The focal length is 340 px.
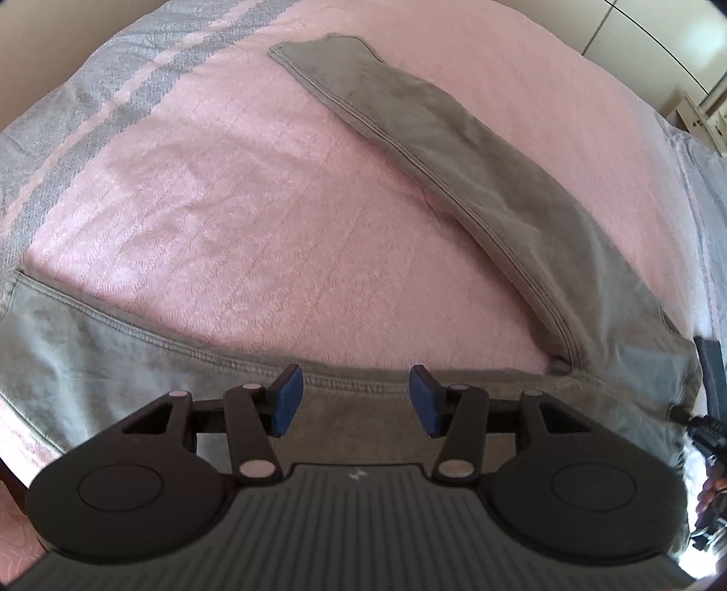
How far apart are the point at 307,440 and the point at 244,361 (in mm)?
84

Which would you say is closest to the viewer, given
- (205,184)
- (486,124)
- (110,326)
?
(110,326)

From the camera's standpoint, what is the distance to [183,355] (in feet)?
0.86

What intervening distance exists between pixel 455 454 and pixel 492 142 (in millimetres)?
478

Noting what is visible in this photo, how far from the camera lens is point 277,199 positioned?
35.5 cm

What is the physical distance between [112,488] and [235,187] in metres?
0.36

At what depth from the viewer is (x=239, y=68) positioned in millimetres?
426

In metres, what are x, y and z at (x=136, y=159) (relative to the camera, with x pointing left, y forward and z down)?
(0.284, 0.344, -0.176)

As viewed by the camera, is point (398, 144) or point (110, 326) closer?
point (110, 326)

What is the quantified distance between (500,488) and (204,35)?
72.5 cm

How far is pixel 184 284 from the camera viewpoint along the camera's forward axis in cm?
30.3

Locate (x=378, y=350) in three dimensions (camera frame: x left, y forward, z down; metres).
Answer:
(-0.019, 0.312, 0.050)

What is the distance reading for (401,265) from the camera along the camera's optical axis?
0.35 meters

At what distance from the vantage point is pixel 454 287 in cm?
35.1

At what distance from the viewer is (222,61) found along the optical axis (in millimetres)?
428

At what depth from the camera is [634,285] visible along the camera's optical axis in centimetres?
39.3

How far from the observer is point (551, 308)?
1.069 ft

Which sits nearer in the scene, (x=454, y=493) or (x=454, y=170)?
(x=454, y=493)

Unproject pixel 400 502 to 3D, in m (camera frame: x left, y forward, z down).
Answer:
(-0.008, 0.054, 0.038)

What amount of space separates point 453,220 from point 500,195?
84 millimetres

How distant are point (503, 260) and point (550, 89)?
21.12 inches

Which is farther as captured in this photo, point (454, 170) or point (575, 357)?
point (454, 170)

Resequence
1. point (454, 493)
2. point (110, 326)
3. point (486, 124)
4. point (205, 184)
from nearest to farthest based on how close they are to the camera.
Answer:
1. point (454, 493)
2. point (110, 326)
3. point (205, 184)
4. point (486, 124)
